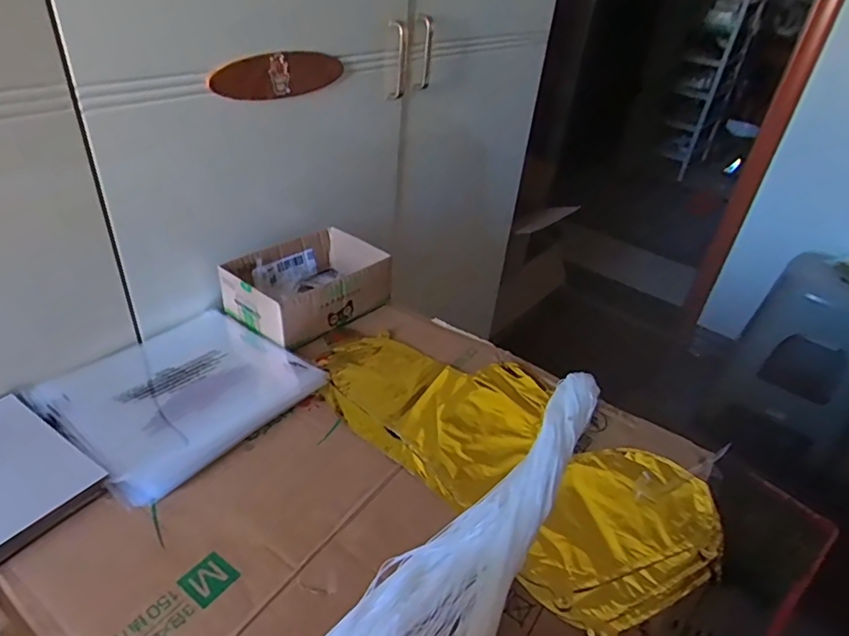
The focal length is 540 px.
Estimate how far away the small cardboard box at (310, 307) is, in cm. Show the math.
Edge pixels: (224, 312), (391, 257)
True size ≈ 22.5 cm
Apparent size = sqrt((391 - 224)^2 + (312 - 257)^2) = 176 px
Depth = focal length * true size / apparent size = 540 * 22.5 / 176 = 69.0 cm
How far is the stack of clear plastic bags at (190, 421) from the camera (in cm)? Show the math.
Edge pixels: (114, 495), (305, 362)
True size ≈ 24.2 cm
Apparent size = sqrt((305 - 114)^2 + (495 - 362)^2) = 233 px
Depth = focal length * true size / apparent size = 540 * 24.2 / 233 = 56.1 cm
